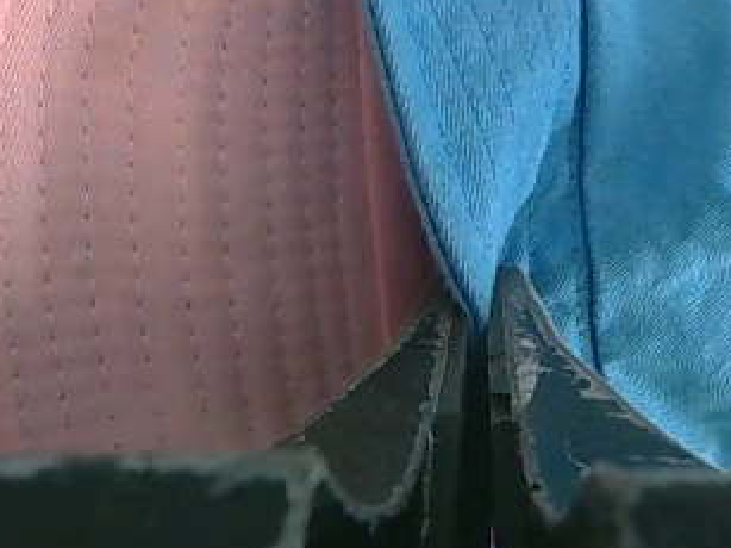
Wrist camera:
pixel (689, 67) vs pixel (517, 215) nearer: pixel (517, 215)
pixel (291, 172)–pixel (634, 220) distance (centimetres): 5.9
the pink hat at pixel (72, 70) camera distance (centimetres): 14.7
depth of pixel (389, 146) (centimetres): 14.4
